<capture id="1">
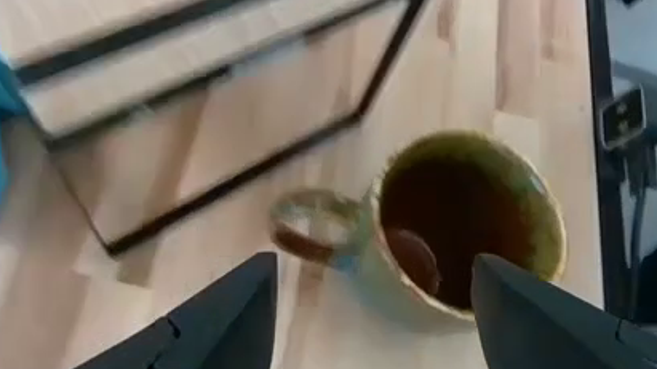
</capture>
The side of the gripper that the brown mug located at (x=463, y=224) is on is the right.
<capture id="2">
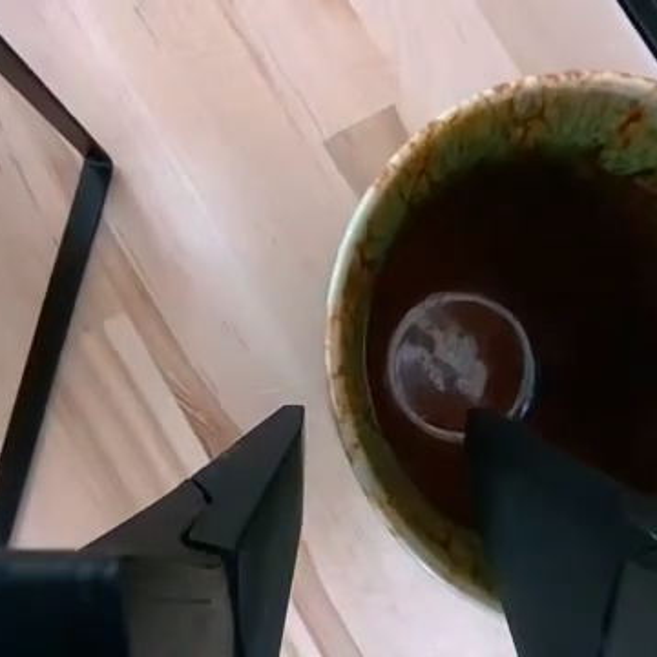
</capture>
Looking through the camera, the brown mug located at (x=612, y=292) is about 154 mm away.
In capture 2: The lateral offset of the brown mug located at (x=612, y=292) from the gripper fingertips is 60 mm right.
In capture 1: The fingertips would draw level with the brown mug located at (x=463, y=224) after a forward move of 201 mm.
